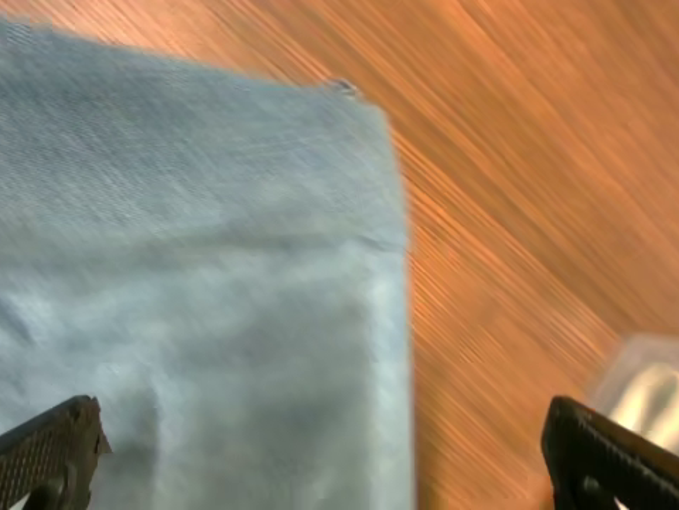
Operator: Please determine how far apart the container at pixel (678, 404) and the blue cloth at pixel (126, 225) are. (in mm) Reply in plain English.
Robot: Straight-line distance, the container at pixel (678, 404) to the blue cloth at pixel (126, 225): 279mm.
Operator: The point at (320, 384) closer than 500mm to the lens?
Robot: yes
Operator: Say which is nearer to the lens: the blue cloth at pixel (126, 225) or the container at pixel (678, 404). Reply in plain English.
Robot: For the blue cloth at pixel (126, 225) versus the container at pixel (678, 404), closer to the camera is the blue cloth.
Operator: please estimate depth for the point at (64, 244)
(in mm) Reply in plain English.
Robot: The point at (64, 244) is at a depth of 172mm.
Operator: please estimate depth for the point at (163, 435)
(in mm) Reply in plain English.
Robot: From the viewpoint of this photo, the point at (163, 435) is 186mm away.
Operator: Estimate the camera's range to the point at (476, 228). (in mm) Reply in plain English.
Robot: From the viewpoint of this photo, the point at (476, 228) is 235mm away.
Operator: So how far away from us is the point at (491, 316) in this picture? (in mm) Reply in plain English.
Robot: Judging by eye, the point at (491, 316) is 241mm from the camera.
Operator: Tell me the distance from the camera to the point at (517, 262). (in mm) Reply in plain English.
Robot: The point at (517, 262) sits 246mm from the camera.
